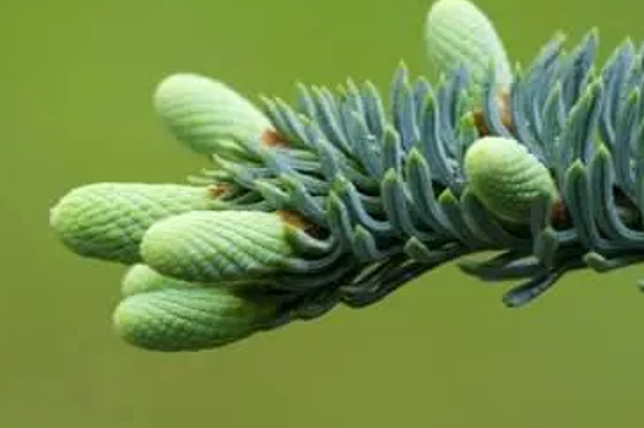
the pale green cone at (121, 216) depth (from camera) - 39.7 centimetres.
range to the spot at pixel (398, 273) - 40.3 centimetres.
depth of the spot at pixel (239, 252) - 38.6 centimetres.
